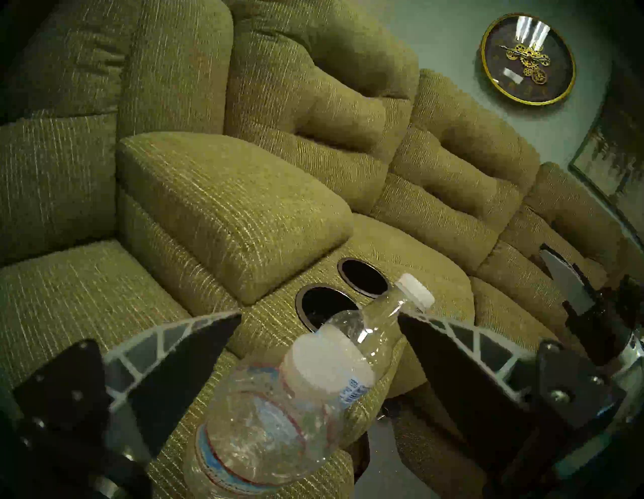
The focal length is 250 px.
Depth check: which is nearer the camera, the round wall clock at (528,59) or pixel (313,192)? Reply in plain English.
Pixel (313,192) is closest.
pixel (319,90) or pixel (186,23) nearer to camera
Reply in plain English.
Should be pixel (186,23).
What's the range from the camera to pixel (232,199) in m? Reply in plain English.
Depth: 0.286 metres.
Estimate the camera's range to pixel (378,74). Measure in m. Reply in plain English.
It's about 0.753 metres away.
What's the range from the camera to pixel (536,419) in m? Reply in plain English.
0.043 metres or so.
